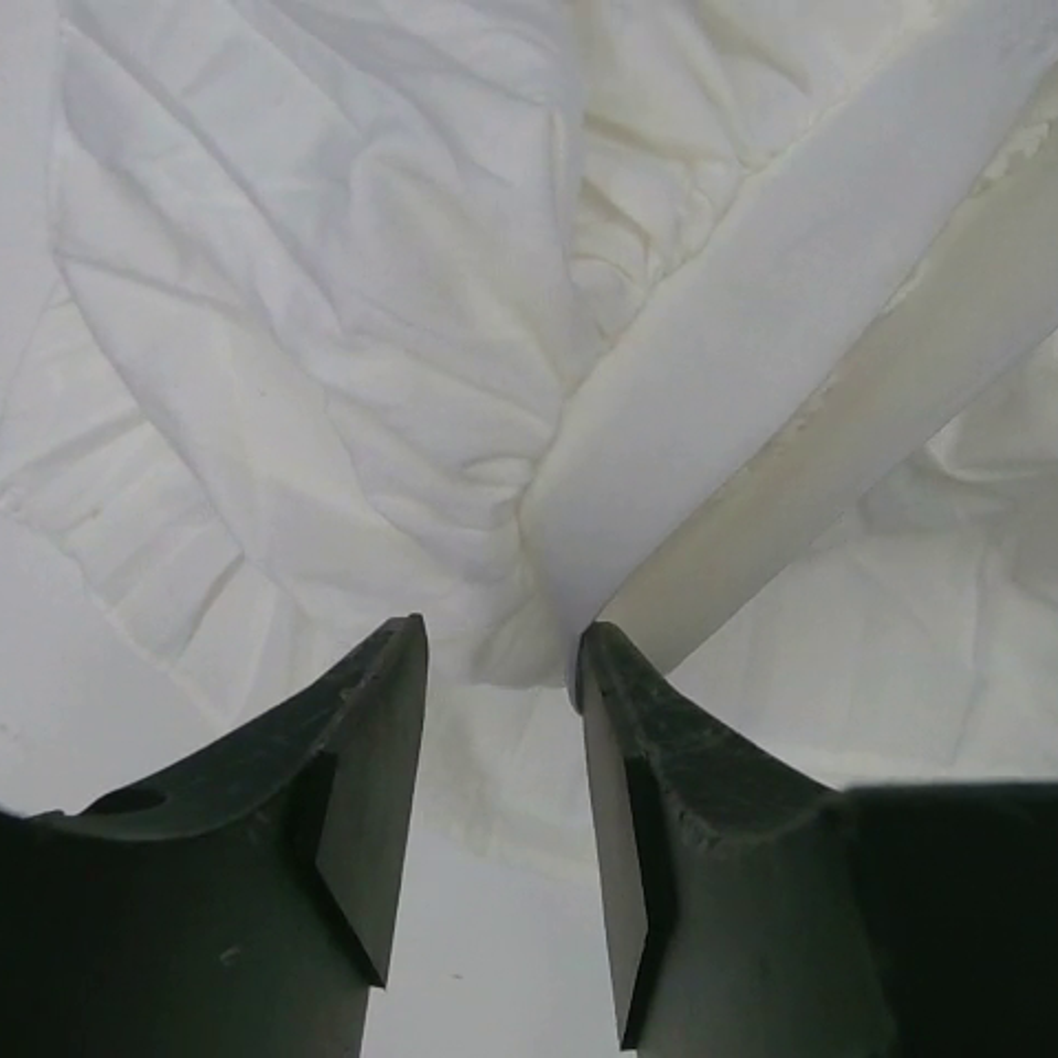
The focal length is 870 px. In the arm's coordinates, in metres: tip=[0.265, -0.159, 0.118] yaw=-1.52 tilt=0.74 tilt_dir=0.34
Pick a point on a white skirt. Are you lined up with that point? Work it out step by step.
White skirt: pixel (327, 331)
Where the gripper would land if lowered straight down: (548, 587)
Offset right in the image ≈ -0.049 m
Offset up in the image ≈ 0.055 m
Image right, in the arm's axes = (cos(yaw), sin(yaw)) = (cos(-1.52), sin(-1.52)) = (0.051, -0.999)
Image up, in the arm's axes = (-sin(yaw), cos(yaw)) = (0.999, 0.051)
Move = offset right × image right + offset up × image up = -0.049 × (0.051, -0.999) + 0.055 × (0.999, 0.051) = (0.052, 0.052) m
New position = tip + move = (0.265, -0.159) + (0.052, 0.052) = (0.317, -0.107) m
Length of the move = √(0.052² + 0.052²) = 0.074 m
Lined up (within 0.02 m)? 0.074 ≥ 0.02, so no
